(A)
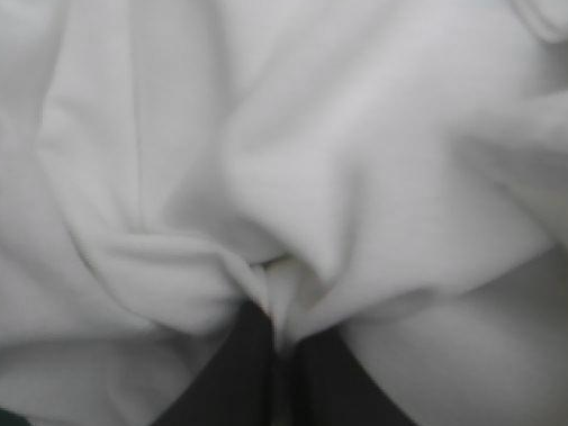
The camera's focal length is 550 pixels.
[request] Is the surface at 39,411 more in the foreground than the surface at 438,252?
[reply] No
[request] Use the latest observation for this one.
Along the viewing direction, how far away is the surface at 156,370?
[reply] Around 5.0 inches
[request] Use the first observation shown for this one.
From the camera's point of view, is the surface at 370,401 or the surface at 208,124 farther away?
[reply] The surface at 208,124
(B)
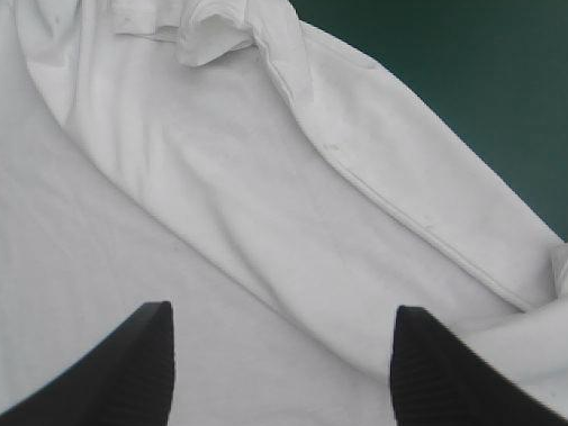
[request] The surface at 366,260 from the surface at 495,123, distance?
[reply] Around 4.3 inches
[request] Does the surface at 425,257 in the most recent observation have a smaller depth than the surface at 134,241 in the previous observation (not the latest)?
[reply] No
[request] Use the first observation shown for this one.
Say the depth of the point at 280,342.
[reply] Around 4.5 inches
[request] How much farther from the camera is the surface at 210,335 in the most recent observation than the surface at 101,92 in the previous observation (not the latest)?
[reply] 8.9 inches
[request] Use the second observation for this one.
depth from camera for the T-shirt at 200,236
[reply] Around 13.9 inches
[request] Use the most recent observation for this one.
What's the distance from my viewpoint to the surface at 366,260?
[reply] Around 12.8 inches
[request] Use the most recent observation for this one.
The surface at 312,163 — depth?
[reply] Around 13.7 inches
